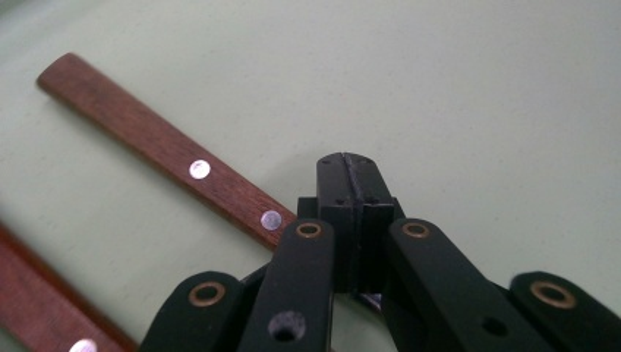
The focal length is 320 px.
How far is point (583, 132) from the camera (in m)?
0.152
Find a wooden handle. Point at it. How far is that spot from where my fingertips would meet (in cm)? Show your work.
Where the fingertips would meet: at (338, 181), depth: about 11.2 cm
Wooden handle: at (157, 144), depth: about 10.4 cm
Forward = object depth - fingertip depth = 10.4 - 11.2 = -0.8 cm
Right of the fingertips: about -6.0 cm
Down from the fingertips: about -1.2 cm
Distance = sqrt(forward^2 + right^2 + down^2) = sqrt((-0.8)^2 + (-6.0)^2 + (-1.2)^2) = 6.2 cm
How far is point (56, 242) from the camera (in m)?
0.094
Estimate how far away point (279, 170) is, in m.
0.114
